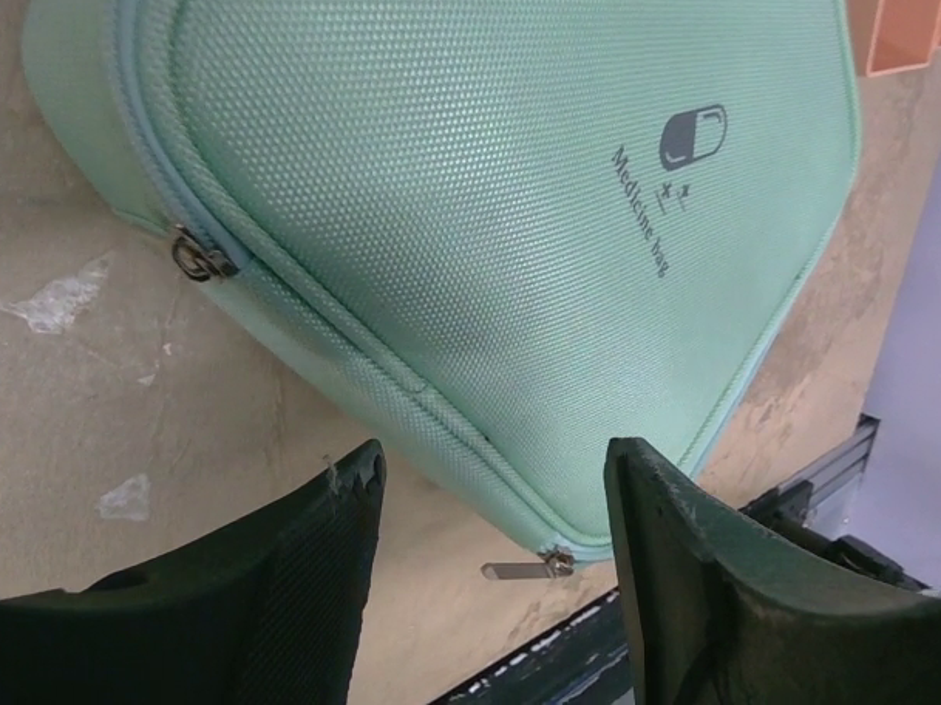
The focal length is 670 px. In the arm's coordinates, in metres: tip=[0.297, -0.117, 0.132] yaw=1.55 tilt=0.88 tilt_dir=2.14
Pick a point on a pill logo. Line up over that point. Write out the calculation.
Pill logo: pixel (694, 132)
Spot straight below the gripper: (429, 408)
Error right in the image ≈ 0.100 m
Error up in the image ≈ 0.061 m
Image right, in the arm's axes = (cos(yaw), sin(yaw)) = (cos(1.55), sin(1.55)) = (0.021, 1.000)
Image up, in the arm's axes = (-sin(yaw), cos(yaw)) = (-1.000, 0.021)
Move = error right · image right + error up · image up = 0.100 · (0.021, 1.000) + 0.061 · (-1.000, 0.021) = (-0.059, 0.101) m
New position = tip + move = (0.297, -0.117) + (-0.059, 0.101) = (0.238, -0.016) m
Length of the move = √((-0.059)² + 0.101²) = 0.117 m
Lined up before the move (within 0.02 m)? 0.117 ≥ 0.02, so no
